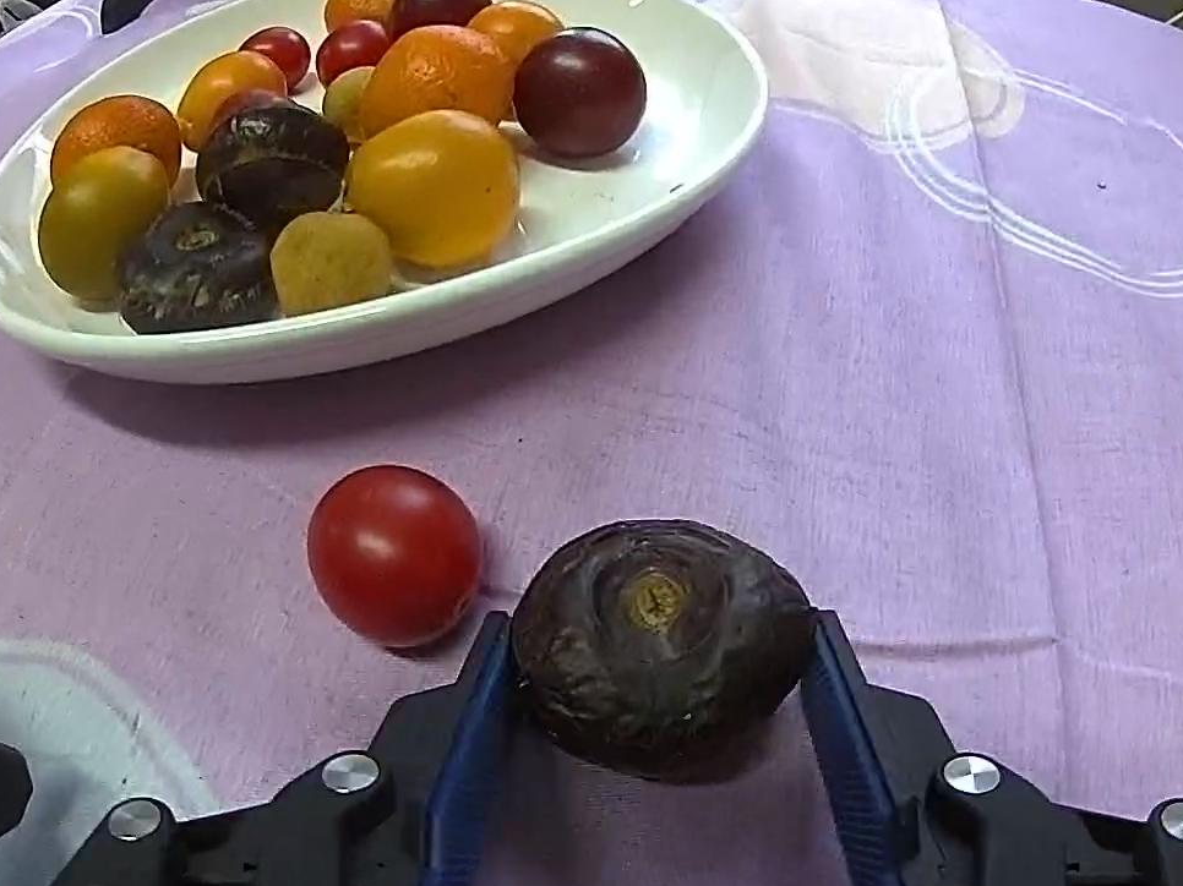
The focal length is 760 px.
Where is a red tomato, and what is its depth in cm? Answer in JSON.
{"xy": [391, 543], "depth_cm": 11.2}
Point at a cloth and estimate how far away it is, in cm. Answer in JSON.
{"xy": [1037, 339], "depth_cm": 18.1}
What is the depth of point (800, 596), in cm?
11.4
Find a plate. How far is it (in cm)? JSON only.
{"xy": [697, 129], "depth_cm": 20.9}
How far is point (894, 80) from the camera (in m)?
0.26
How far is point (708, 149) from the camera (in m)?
0.20
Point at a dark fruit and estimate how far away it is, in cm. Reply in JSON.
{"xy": [657, 636], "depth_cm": 10.6}
